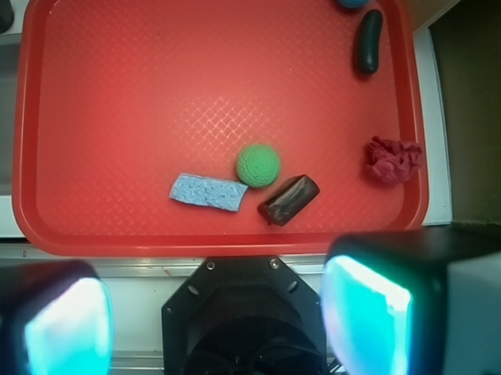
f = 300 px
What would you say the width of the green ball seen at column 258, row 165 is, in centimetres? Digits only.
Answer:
4.1
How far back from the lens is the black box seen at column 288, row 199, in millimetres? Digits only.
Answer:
248
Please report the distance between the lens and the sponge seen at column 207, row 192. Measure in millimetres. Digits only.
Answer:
275
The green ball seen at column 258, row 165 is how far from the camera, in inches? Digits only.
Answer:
10.6
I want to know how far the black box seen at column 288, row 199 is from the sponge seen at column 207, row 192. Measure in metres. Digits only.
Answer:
0.075
